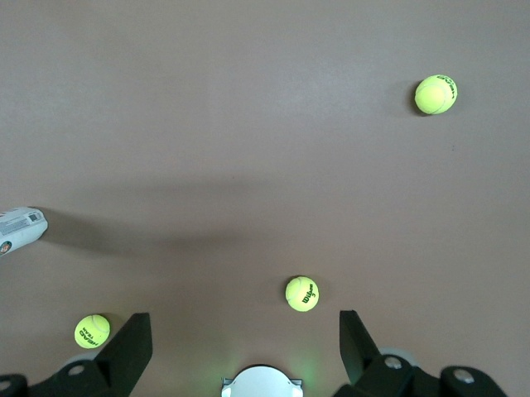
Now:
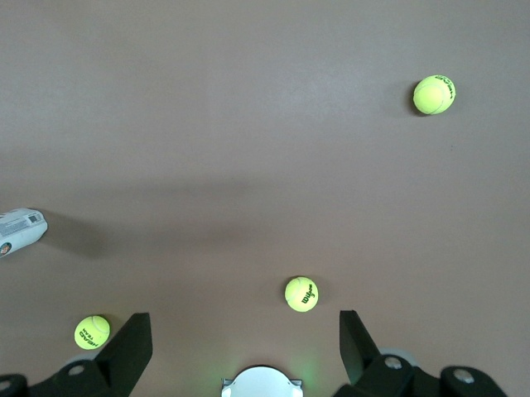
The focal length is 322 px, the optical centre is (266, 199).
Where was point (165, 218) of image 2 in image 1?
[165, 217]
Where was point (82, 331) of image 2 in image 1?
[82, 330]
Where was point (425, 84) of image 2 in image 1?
[427, 84]
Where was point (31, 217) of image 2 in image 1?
[31, 215]
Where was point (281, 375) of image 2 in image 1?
[281, 374]
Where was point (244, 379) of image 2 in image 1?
[244, 378]
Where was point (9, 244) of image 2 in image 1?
[9, 243]
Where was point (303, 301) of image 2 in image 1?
[304, 301]
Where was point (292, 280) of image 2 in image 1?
[293, 280]
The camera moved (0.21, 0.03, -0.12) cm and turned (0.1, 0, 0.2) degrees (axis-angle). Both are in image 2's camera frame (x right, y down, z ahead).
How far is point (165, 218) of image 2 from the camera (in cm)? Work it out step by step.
Same point in image 1: (165, 217)
Lens distortion: small
With the camera's turn undone = (165, 217) rotated by (-0.1, 0, -0.2) degrees = (165, 218)
Parallax in x = 165 − 165 = 0 px, too small to triangulate
Depth by eye ≈ 67.0 cm
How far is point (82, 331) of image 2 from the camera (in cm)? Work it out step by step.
Same point in image 1: (82, 330)
Lens distortion: small
With the camera's turn undone = (82, 330) rotated by (-0.1, 0, -0.2) degrees = (82, 331)
Parallax in x = 82 − 82 = 0 px, too small to triangulate
Depth by eye ≈ 66.8 cm
